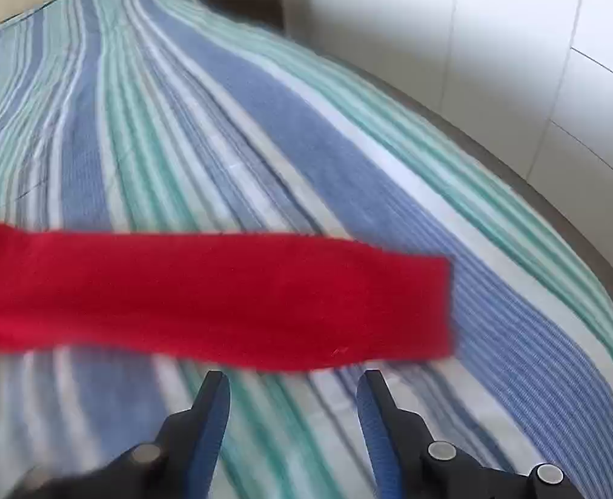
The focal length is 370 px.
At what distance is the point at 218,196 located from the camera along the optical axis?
12.11 inches

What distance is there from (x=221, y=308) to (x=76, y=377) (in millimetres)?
108

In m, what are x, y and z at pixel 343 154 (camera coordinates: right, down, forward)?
(0.033, -0.082, 0.318)

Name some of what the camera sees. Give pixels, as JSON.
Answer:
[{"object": "cream headboard", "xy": [1, 2]}]

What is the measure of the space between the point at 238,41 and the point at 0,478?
0.624 metres

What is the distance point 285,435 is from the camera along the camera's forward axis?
179mm

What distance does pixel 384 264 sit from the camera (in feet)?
0.804

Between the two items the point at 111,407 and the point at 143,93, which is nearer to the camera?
the point at 111,407

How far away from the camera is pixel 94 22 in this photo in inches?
35.78

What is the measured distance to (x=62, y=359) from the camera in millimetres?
205

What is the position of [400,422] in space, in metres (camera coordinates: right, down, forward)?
(0.024, 0.042, 0.084)

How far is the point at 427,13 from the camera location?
1.010 meters

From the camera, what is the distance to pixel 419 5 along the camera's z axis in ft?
3.334

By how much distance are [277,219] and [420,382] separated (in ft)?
0.521

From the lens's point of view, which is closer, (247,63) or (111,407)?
(111,407)

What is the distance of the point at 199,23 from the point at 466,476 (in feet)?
2.834

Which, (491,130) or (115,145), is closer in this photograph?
(115,145)

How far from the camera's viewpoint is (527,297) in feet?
0.692
